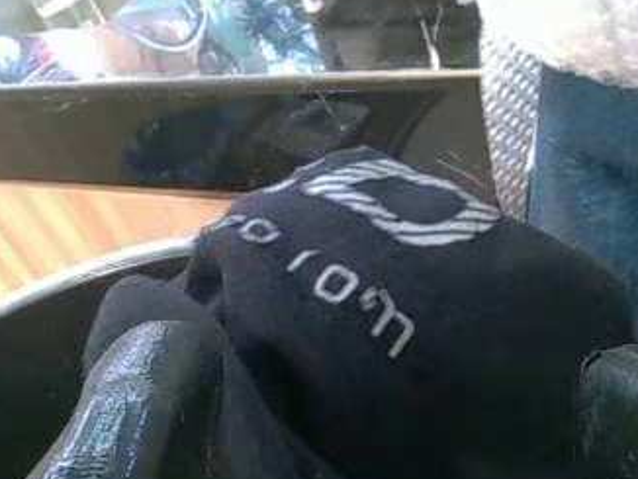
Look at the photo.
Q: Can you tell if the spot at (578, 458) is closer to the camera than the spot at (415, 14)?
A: yes
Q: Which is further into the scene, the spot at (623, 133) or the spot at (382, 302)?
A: the spot at (623, 133)
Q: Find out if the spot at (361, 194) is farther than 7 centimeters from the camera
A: yes
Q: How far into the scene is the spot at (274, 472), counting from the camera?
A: around 11 centimeters
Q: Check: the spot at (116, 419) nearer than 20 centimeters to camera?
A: yes
